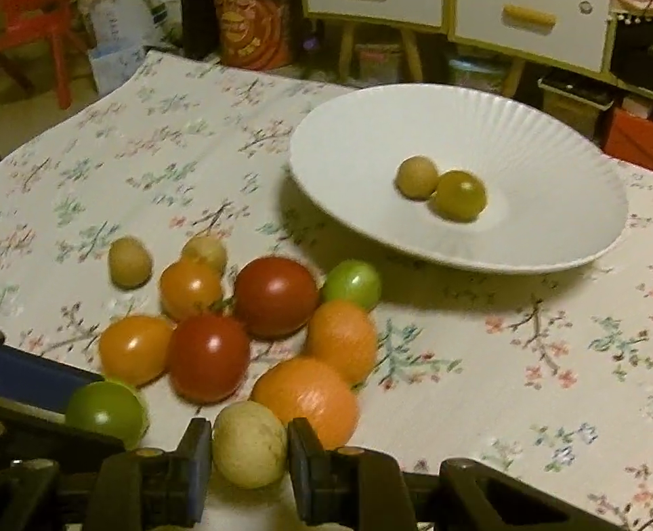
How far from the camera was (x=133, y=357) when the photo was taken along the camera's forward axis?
0.679ft

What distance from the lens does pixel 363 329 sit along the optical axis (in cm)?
20.6

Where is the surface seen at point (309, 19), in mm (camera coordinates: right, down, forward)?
(-27, -700, 1311)

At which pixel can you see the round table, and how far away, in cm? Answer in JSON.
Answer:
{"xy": [592, 396], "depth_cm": 20.7}

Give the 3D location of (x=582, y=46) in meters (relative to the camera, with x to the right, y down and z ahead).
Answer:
(0.593, -0.500, 0.958)

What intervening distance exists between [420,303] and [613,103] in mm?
1088

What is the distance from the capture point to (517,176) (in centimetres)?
32.6

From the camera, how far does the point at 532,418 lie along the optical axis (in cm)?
20.0

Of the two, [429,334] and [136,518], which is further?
[429,334]

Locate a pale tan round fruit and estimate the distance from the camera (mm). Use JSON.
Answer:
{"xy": [250, 454], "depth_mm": 134}

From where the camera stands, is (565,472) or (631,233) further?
(631,233)

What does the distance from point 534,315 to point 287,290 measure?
0.423 ft

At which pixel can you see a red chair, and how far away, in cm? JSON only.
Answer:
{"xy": [30, 17], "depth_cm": 138.0}

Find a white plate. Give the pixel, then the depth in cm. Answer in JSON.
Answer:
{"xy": [558, 139], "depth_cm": 32.7}

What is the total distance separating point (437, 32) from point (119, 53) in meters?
0.94

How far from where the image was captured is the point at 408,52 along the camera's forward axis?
3.997ft

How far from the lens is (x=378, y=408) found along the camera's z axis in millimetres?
207

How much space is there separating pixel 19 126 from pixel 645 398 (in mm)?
1619

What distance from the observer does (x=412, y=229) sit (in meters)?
0.29

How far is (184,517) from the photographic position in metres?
0.09

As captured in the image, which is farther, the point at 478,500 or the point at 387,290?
the point at 387,290
